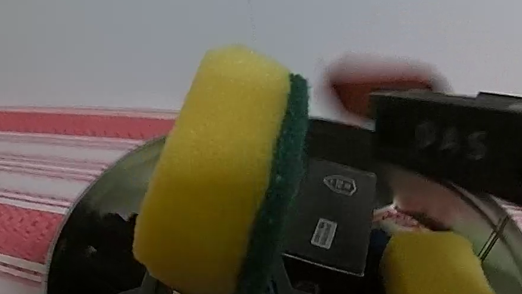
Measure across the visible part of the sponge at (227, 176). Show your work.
Real size: about 2.9 cm
Opposite edges: (162, 151), (291, 201)
Size in the image = sqrt((291 - 162)^2 + (201 - 151)^2) = 138 px
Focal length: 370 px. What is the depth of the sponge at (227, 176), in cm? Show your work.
Depth = focal length * real size / size in the image = 370 * 2.9 / 138 = 7.8 cm
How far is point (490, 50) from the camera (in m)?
0.308
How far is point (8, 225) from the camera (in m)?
0.243
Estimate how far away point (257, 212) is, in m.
0.074
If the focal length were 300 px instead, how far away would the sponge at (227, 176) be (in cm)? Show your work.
Depth = focal length * real size / size in the image = 300 * 2.9 / 138 = 6.3 cm
